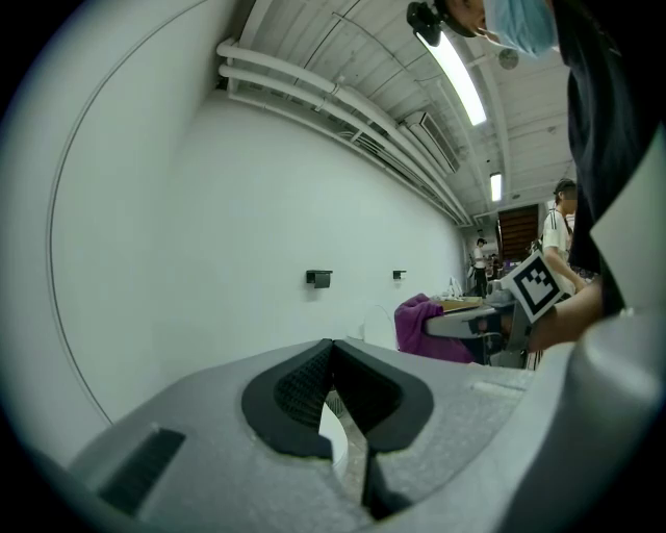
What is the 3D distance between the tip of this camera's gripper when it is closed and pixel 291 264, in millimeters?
1067

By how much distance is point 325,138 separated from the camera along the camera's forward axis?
1399 mm

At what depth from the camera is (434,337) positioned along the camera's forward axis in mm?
187

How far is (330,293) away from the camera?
130.4 centimetres

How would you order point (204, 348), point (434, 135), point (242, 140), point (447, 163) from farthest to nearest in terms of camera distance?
point (447, 163) → point (434, 135) → point (242, 140) → point (204, 348)

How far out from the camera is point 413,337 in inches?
7.85

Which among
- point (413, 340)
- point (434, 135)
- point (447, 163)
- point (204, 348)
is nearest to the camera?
point (413, 340)

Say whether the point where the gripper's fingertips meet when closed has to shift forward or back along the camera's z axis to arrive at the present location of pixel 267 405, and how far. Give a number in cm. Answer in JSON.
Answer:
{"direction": "back", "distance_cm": 6.2}

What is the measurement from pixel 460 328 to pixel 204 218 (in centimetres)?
121.8

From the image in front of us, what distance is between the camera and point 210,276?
2.673 feet

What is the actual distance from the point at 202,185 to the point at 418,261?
8.809 feet

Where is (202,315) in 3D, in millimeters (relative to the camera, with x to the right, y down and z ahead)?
(-792, 313, 765)

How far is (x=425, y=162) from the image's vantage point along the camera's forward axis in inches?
68.51

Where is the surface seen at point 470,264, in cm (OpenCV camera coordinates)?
(412.3, 1.8, 382.7)

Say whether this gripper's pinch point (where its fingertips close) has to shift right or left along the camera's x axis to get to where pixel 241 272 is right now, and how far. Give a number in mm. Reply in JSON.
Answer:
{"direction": "left", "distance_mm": 597}

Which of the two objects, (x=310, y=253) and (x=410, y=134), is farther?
(x=410, y=134)

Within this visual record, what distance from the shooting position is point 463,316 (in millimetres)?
158

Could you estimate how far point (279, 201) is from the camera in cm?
110.1

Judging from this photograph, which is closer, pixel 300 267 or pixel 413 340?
pixel 413 340

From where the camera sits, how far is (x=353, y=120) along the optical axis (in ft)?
3.90

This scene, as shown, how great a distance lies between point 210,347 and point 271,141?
1.60m

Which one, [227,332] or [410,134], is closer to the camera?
[227,332]

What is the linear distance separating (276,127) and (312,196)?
744mm

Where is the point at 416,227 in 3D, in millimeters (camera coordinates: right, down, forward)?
(1349, -597, 2330)

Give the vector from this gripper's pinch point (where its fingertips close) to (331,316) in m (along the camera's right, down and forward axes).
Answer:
(-0.024, 0.395, 1.183)

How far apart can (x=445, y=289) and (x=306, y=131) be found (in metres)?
3.73

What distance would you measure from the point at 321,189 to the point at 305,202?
22.0 cm
